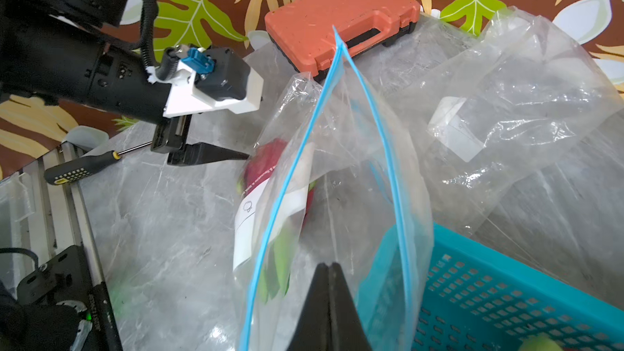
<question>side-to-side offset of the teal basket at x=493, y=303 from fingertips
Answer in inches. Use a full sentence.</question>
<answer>Measured left/right from the fingertips, the teal basket at x=493, y=303 sits 5.8 inches right.</answer>
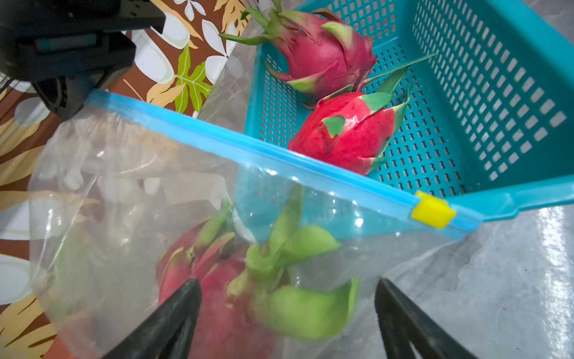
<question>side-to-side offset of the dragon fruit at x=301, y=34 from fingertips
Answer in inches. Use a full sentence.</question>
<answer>Measured left/right from the fingertips, the dragon fruit at x=301, y=34 sits 0.9 inches right.</answer>
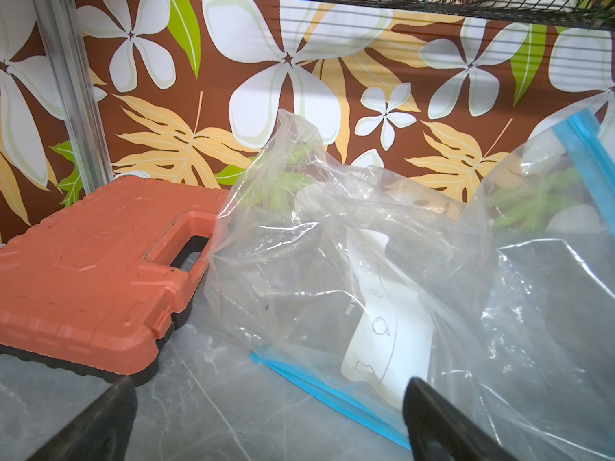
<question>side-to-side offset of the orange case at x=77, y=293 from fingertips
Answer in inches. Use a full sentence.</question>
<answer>Measured left/right from the fingertips, the orange case at x=77, y=293 sits 6.2 inches left.</answer>
